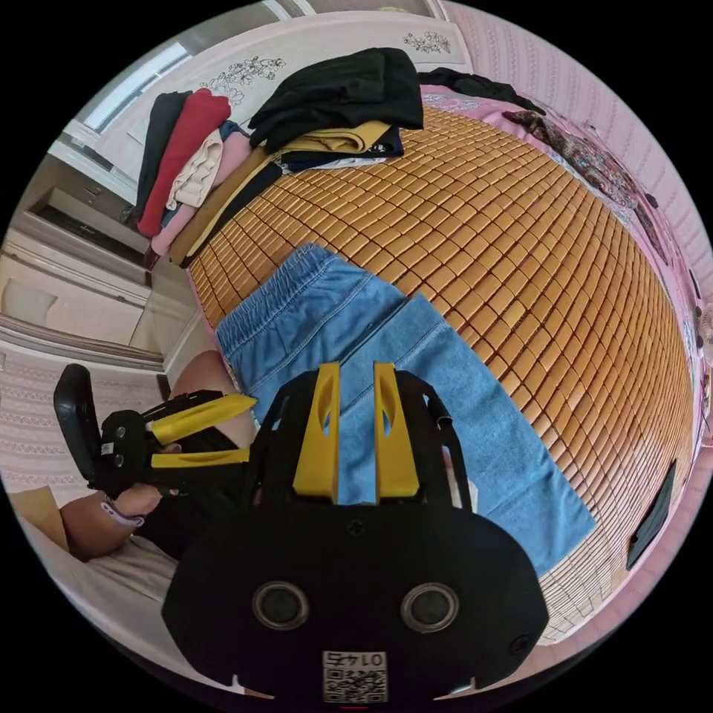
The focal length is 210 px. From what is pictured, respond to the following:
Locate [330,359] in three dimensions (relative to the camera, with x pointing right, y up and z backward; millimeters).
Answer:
(-29, 4, -219)

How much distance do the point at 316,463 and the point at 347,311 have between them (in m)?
0.177

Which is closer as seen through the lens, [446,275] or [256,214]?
[446,275]

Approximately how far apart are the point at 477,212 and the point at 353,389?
0.306m

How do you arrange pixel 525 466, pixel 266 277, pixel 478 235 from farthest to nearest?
pixel 266 277 > pixel 478 235 > pixel 525 466

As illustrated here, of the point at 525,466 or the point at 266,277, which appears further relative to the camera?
the point at 266,277

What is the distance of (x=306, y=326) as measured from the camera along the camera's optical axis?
226mm

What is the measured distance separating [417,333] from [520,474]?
0.648 feet

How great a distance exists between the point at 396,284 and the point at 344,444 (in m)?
0.191

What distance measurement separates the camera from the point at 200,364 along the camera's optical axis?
0.304 m

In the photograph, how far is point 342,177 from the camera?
0.292m

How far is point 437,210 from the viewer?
240 millimetres

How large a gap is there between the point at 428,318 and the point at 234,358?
237mm

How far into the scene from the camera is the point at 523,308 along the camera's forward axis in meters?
0.201

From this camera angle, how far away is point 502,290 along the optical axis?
0.686 ft

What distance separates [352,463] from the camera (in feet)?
0.687

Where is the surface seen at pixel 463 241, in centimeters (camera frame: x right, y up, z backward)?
(13.9, 16.1, -22.7)

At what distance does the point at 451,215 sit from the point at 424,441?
30.7cm

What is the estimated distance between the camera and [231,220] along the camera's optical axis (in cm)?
35.0

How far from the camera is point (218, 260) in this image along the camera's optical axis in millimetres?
339

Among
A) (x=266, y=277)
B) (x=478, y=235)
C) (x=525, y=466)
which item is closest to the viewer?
(x=525, y=466)

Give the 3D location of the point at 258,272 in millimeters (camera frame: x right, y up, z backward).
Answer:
(-158, 145, -295)

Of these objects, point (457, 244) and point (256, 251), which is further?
point (256, 251)
